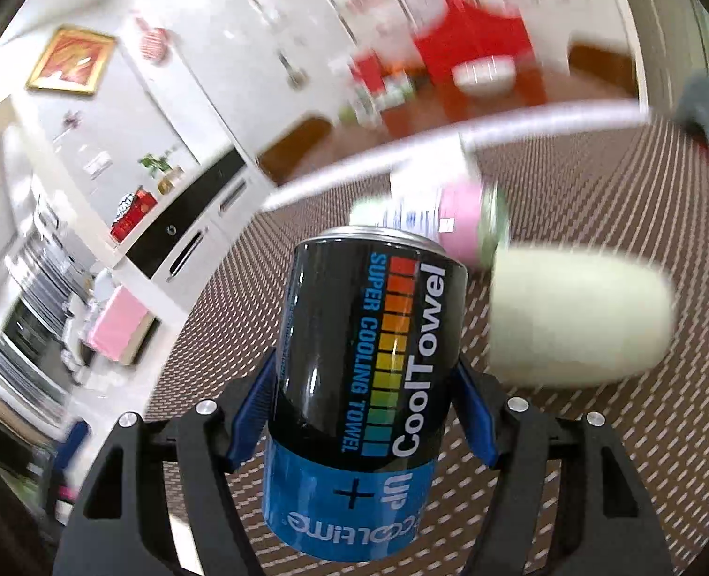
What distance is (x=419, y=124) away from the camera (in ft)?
1.814

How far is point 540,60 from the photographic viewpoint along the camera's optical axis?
0.722m

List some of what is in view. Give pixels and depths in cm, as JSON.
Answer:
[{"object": "pale cream cup", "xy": [581, 318], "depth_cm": 11.8}]

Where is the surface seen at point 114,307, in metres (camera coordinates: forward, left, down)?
(2.150, 2.398, 0.227)

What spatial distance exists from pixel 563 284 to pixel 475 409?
0.095 m

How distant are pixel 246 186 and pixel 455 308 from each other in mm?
1656

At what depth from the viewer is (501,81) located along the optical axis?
1.644 ft

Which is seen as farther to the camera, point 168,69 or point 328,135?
point 168,69

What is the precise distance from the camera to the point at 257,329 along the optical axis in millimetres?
334

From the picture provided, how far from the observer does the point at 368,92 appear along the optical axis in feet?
3.095

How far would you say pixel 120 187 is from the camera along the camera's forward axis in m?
1.090

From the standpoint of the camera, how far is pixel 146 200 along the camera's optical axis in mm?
1031

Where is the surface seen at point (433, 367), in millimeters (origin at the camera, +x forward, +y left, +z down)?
(80, -23, 23)

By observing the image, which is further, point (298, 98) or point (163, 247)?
point (298, 98)

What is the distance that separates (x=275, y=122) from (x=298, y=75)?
0.981ft

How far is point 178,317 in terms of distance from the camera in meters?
1.181

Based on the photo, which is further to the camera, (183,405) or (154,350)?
(154,350)

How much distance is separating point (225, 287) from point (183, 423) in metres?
0.423
